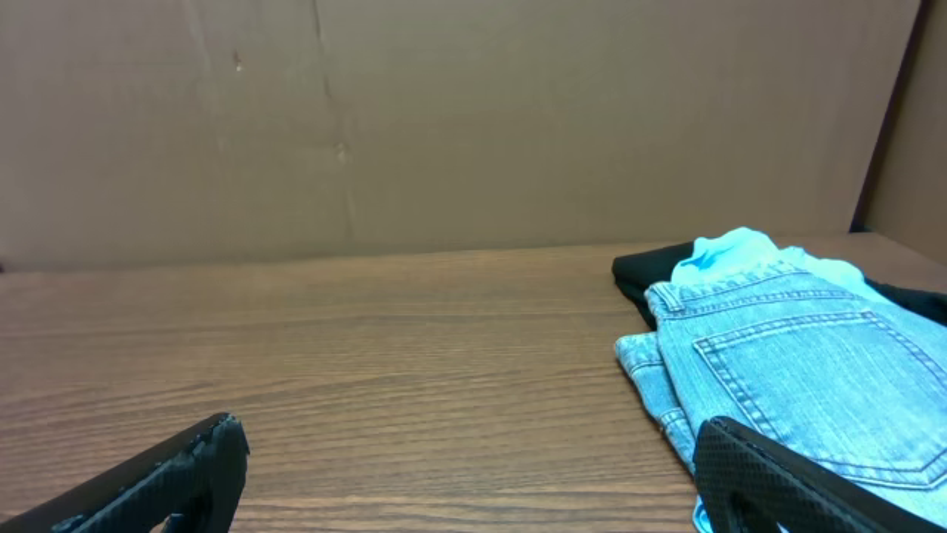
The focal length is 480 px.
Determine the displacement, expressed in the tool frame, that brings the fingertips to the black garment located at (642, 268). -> Right by 17.7 centimeters, down by 13.8 centimeters, forward by 37.8 centimeters.
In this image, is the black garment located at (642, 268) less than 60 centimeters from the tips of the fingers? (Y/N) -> Y.
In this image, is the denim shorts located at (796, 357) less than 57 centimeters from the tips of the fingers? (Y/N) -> Y.
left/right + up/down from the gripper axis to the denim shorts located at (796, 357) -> Right by 21.9 centimeters, down by 11.9 centimeters.
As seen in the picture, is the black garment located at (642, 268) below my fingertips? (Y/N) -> N.
